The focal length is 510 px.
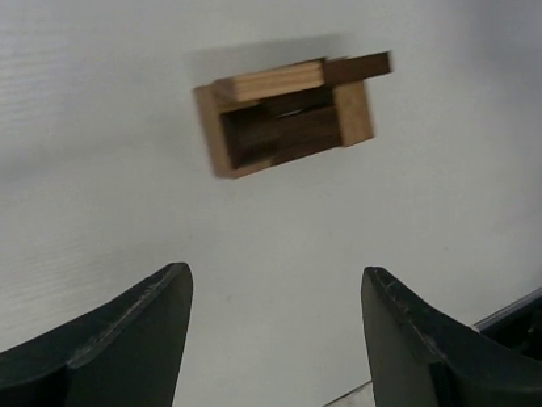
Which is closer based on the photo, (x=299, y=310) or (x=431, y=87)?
(x=299, y=310)

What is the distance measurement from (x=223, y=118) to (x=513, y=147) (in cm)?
34.0

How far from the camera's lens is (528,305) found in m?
0.547

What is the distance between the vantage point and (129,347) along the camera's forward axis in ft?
0.320

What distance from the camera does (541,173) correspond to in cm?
54.0

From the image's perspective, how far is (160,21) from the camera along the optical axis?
1.043ft

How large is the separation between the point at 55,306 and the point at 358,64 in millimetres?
236

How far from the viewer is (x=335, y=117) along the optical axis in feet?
1.169

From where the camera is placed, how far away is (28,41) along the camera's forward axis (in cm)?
28.3

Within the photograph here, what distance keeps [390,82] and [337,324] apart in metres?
0.203

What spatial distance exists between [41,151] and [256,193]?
0.460 feet

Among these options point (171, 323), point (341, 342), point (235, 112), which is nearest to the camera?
point (171, 323)

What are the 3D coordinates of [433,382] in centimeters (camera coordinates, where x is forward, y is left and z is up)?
(7.2, -2.4, -2.6)

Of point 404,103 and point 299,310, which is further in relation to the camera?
point 404,103

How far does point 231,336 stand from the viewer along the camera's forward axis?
36.7 cm

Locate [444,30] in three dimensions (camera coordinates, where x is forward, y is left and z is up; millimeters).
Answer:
(442, -151, 150)

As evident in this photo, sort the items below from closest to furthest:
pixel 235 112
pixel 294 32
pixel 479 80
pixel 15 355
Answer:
pixel 15 355 → pixel 235 112 → pixel 294 32 → pixel 479 80

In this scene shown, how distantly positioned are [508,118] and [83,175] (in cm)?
40.4

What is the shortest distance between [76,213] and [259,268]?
13.2 cm

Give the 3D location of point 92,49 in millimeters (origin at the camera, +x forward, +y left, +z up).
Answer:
(300, 102, 88)

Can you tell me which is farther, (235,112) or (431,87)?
(431,87)

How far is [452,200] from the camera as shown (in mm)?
471

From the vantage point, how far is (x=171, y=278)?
0.131 meters
